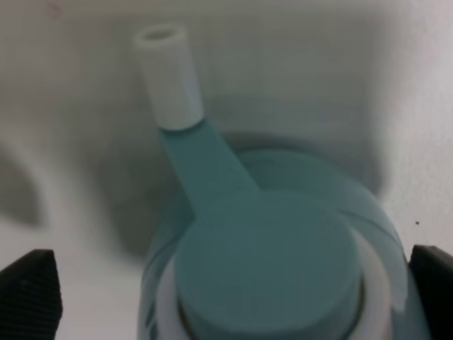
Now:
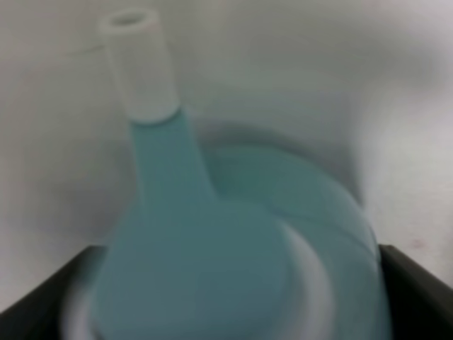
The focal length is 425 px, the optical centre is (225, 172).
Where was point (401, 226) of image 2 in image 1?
out of view
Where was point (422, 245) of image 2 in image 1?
out of view
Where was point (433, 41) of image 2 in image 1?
out of view
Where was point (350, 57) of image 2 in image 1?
out of view
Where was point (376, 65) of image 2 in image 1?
out of view
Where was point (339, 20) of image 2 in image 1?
out of view
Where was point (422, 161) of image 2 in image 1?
out of view
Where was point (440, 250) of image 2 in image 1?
out of view
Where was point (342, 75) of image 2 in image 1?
out of view
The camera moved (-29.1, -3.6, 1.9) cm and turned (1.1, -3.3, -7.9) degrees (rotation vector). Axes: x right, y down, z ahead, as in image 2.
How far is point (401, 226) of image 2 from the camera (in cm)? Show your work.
In image 1: out of view, so can't triangulate
Depth ≈ 11.8 cm
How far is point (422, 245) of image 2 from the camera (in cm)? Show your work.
In image 1: out of view, so can't triangulate
Depth ≈ 12.1 cm
